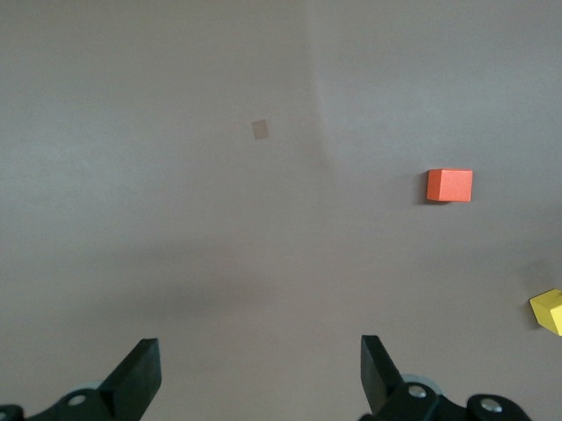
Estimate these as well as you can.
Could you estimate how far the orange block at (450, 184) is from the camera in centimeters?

51.6cm.

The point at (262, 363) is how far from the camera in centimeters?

59.5cm.

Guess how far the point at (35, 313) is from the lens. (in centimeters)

58.8cm.

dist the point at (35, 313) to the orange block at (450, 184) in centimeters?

72.3cm.

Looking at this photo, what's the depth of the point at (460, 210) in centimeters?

56.5cm.

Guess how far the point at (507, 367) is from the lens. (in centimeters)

59.5cm.

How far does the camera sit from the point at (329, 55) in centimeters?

53.8cm.

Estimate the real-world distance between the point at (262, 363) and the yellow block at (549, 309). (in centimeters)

48.2cm.

